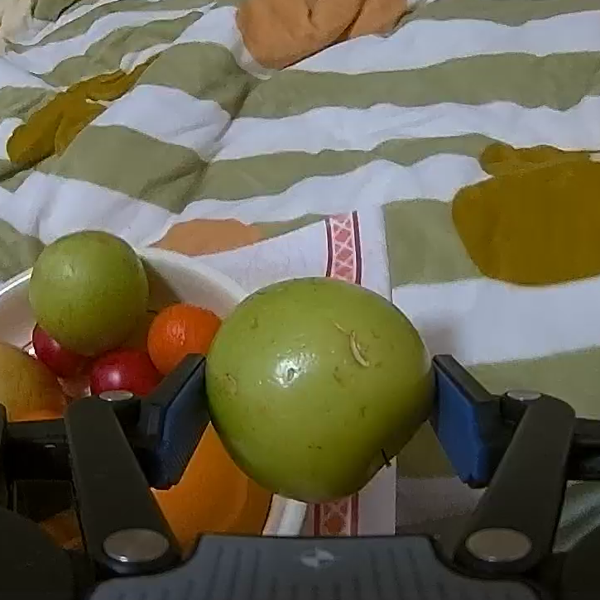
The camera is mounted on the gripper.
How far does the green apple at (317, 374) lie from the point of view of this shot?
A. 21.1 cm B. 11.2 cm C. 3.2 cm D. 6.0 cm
B
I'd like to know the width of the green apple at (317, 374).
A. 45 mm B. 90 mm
A
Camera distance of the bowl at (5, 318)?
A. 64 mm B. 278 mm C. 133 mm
B
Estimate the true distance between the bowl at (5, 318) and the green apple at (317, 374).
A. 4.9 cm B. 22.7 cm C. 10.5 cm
B
